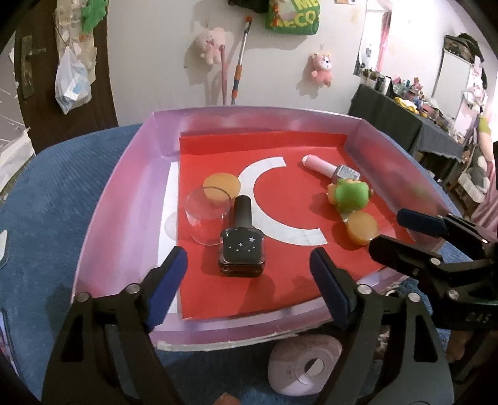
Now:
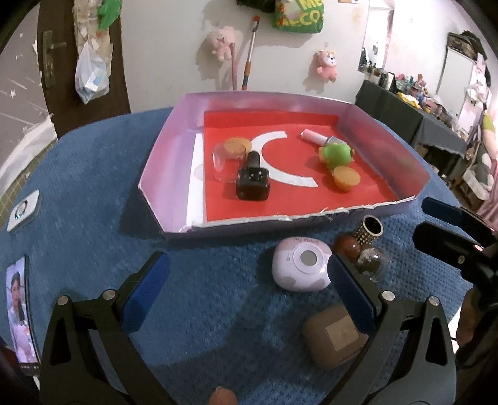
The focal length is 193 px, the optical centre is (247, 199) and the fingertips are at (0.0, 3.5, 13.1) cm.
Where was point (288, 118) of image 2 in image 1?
[287, 139]
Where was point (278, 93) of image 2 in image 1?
[273, 107]
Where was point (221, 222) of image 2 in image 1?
[197, 346]
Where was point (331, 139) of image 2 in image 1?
[341, 169]
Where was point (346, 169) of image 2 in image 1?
[362, 215]
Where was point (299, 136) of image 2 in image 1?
[300, 163]
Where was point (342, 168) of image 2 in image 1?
[357, 214]
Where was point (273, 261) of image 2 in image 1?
[269, 374]
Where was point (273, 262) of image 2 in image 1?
[269, 376]
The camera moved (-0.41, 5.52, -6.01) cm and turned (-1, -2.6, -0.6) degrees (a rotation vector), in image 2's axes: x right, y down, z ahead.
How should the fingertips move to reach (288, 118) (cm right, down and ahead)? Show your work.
Same point in image 1: (287, 139)
Lens distortion: too large to triangulate
Depth by eye ≈ 31.5 cm
Right of the camera ≈ 7.4 cm
Down from the camera ≈ -14.4 cm
From the fingertips = (right, down, depth) - fingertips = (7.4, -14.4, 31.5) - (0.0, 3.5, 13.1) = (7.4, -17.9, 18.4) cm
Between the fingers? no
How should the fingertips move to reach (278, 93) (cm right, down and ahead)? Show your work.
Same point in image 1: (273, 107)
Lens distortion: too large to triangulate
Depth by eye ≈ 28.3 cm
Right of the camera ≈ 5.1 cm
Down from the camera ≈ -17.6 cm
From the fingertips = (right, down, depth) - fingertips = (5.1, -17.6, 28.3) - (0.0, 3.5, 13.1) = (5.1, -21.1, 15.2) cm
Between the fingers? no
